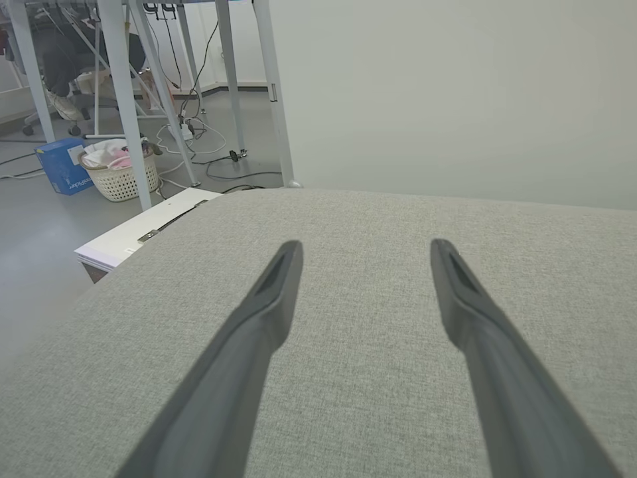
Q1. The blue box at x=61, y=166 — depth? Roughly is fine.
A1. Roughly 1.37m.

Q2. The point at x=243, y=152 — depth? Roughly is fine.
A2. Roughly 1.66m.

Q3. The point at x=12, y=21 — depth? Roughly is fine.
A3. Roughly 1.18m.

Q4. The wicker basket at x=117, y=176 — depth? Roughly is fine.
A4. Roughly 1.26m.

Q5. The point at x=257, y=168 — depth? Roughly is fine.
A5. Roughly 1.52m.

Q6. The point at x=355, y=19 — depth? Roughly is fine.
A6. Roughly 0.52m.

